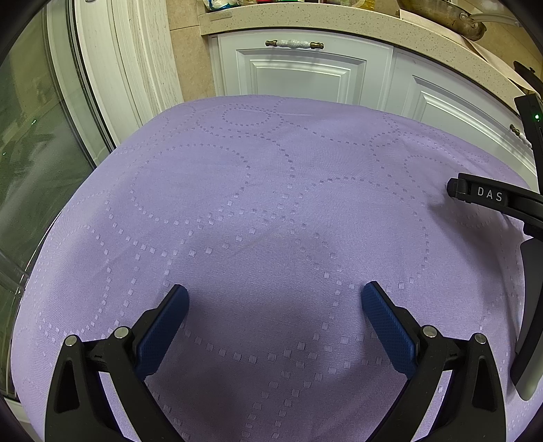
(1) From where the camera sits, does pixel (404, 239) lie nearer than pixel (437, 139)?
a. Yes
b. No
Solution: a.
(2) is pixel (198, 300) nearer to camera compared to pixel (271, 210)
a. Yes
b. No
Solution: a.
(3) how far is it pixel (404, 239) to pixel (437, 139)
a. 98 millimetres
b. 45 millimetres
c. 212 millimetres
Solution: c.
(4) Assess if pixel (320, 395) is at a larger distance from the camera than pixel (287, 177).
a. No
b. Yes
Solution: a.
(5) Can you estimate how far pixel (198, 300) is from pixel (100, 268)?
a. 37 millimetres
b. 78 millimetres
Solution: b.
